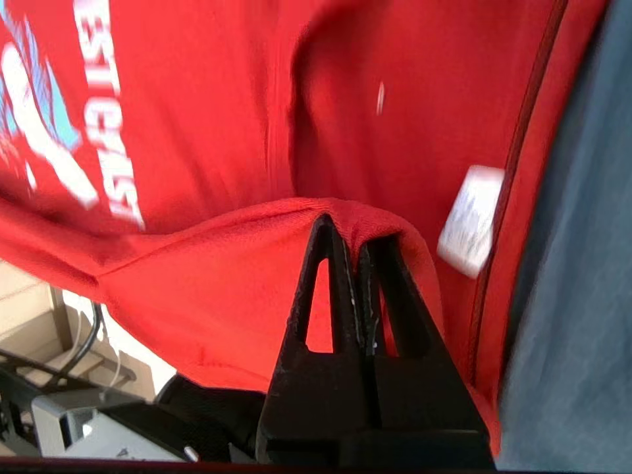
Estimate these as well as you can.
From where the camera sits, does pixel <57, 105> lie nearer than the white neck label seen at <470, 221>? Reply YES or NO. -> NO
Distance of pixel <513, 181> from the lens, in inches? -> roughly 5.2 in
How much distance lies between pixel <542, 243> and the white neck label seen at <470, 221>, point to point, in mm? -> roughly 23 mm
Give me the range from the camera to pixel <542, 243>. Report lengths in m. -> roughly 0.133 m
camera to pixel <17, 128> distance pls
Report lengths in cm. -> roughly 26.1 cm
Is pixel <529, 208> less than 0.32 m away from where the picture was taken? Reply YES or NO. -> YES
